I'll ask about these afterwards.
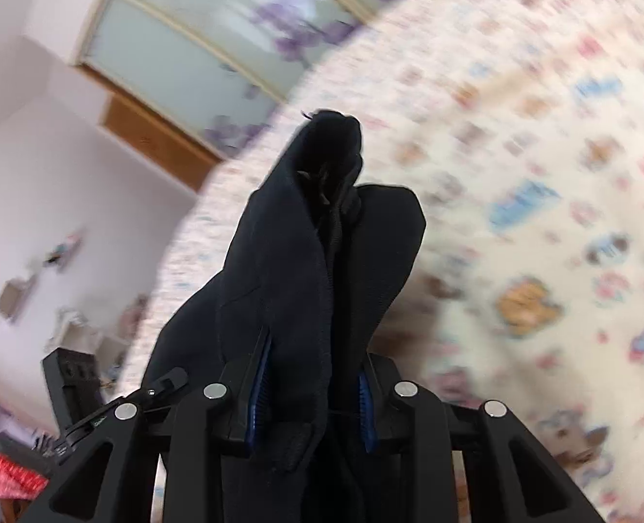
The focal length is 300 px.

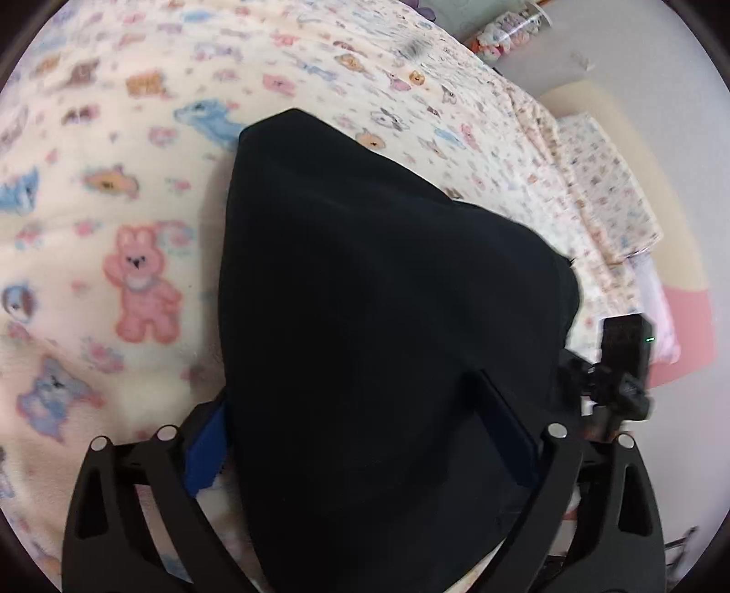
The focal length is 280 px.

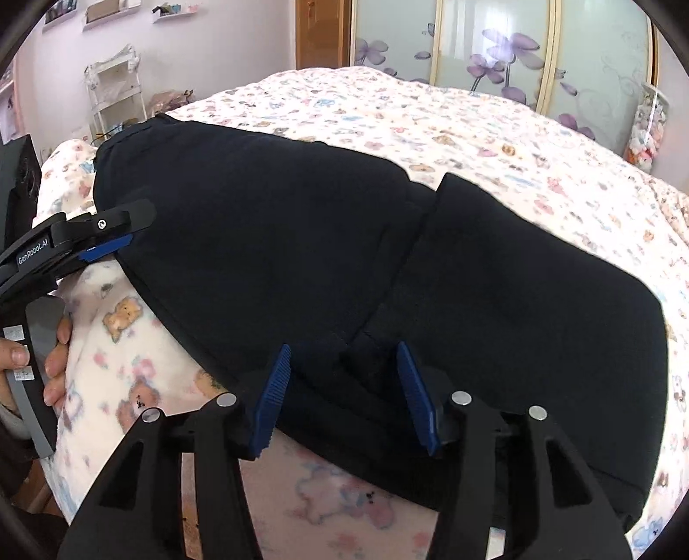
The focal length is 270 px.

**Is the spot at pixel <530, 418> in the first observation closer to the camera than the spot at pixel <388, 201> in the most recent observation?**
Yes

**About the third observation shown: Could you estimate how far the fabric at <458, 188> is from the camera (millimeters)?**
164 mm

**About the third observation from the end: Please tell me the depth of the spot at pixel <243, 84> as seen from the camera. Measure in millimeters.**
1825 mm

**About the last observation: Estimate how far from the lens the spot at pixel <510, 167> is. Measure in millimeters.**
316 mm

